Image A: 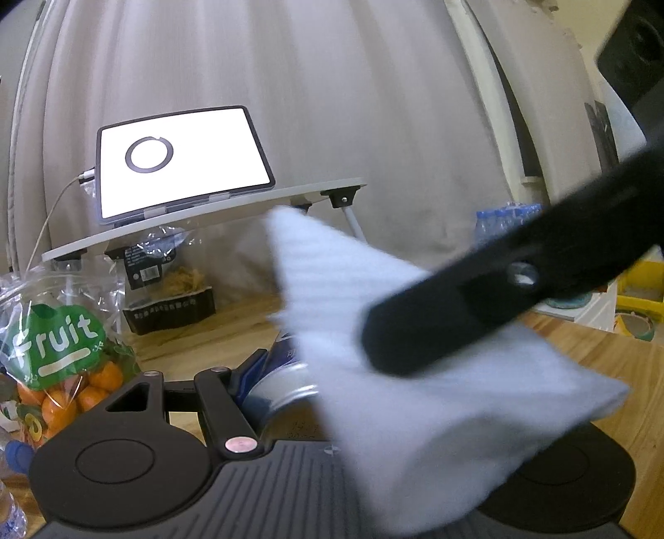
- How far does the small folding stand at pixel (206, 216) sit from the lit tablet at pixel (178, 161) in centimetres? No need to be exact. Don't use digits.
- Nine centimetres
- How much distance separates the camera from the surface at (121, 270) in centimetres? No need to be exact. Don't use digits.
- Thirty-two centimetres
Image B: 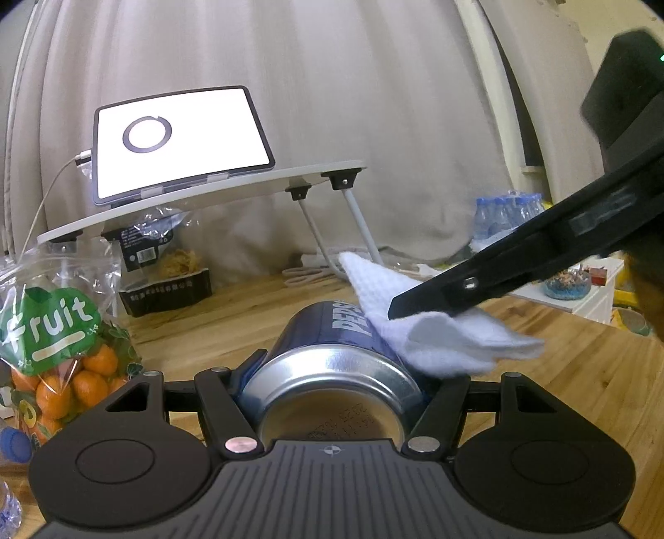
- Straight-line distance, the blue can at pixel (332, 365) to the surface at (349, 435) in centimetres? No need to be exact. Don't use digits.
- Two centimetres
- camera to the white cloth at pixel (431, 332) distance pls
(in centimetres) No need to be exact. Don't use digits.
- Eleven centimetres
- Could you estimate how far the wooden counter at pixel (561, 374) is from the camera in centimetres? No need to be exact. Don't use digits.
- Twenty centimetres
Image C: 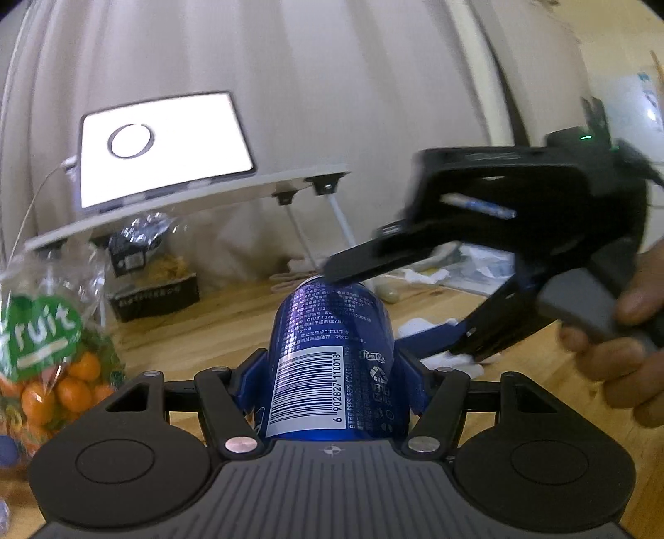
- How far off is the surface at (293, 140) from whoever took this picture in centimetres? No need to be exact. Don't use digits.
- Sixty-nine centimetres
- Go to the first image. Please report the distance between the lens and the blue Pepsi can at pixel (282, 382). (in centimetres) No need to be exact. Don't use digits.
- Nine centimetres
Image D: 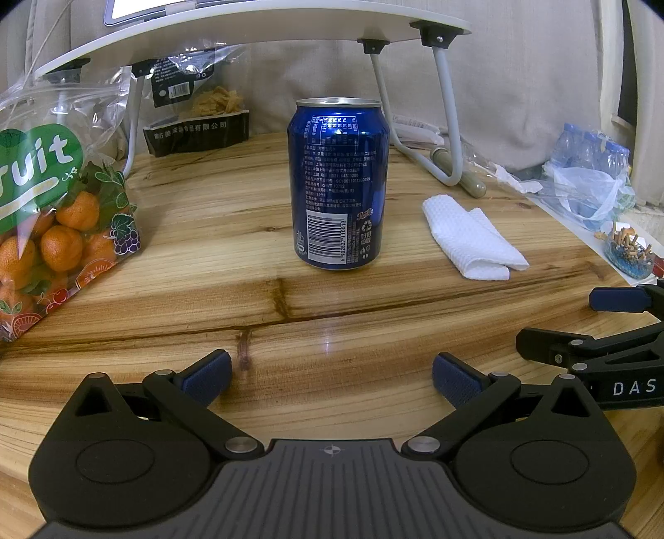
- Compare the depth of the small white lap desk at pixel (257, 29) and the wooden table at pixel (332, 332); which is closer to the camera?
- The wooden table
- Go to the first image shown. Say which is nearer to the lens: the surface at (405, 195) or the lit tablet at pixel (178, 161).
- The lit tablet at pixel (178, 161)
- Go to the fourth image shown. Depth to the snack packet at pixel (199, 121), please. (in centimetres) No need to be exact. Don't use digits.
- Forty-eight centimetres
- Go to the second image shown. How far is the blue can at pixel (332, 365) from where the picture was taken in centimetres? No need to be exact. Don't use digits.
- Nine centimetres
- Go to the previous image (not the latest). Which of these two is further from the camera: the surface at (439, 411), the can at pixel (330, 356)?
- The can at pixel (330, 356)
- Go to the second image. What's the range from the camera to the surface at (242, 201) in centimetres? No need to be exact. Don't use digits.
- Sixty-nine centimetres
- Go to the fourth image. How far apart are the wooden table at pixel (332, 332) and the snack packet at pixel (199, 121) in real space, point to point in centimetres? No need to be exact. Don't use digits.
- Fifty-one centimetres
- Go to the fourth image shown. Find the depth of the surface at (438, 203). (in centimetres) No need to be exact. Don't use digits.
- Twenty-six centimetres
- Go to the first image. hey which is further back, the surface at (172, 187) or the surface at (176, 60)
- The surface at (176, 60)
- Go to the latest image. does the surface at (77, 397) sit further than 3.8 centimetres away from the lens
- Yes
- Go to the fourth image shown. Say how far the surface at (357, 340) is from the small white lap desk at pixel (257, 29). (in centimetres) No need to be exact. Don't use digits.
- Thirty-five centimetres
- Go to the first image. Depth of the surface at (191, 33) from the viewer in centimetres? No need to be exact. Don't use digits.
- Fifty-six centimetres
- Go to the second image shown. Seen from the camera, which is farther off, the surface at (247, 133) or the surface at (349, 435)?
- The surface at (247, 133)
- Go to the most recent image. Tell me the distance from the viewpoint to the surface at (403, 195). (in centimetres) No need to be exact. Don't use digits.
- Thirty-three centimetres
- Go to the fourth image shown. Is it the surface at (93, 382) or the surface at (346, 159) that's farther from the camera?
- The surface at (346, 159)
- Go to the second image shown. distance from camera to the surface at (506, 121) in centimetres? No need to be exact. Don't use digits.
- Ninety-nine centimetres
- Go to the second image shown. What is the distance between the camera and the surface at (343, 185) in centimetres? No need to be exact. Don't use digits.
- Thirty-nine centimetres
